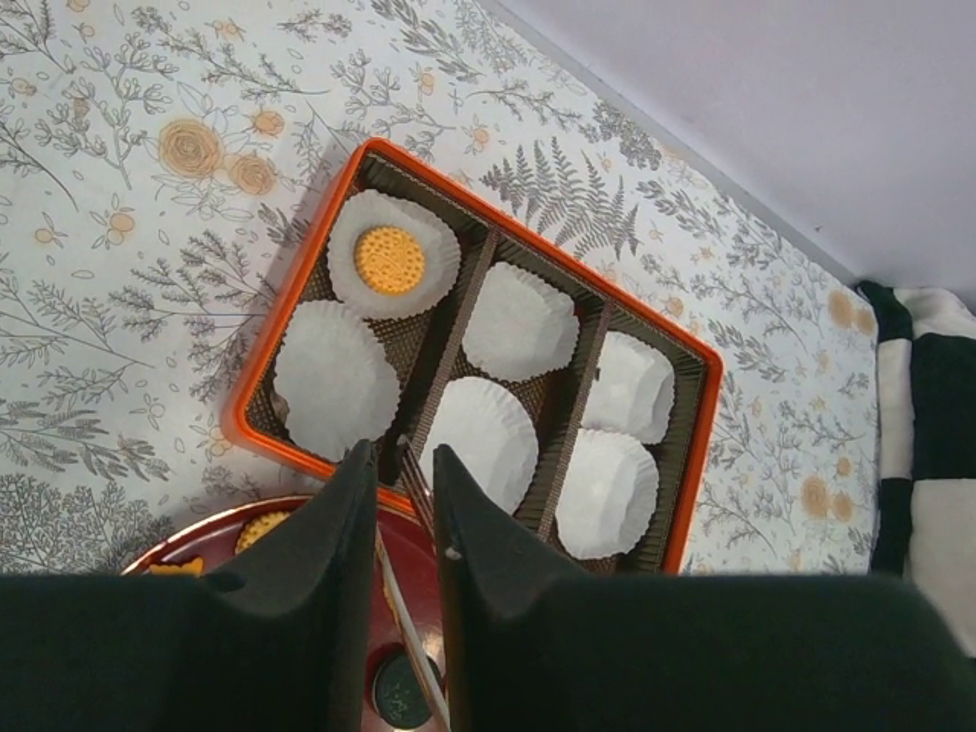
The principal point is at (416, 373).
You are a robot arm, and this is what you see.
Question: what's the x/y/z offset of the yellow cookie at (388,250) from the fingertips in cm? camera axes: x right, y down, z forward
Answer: (-1.7, -10.1, 29.1)

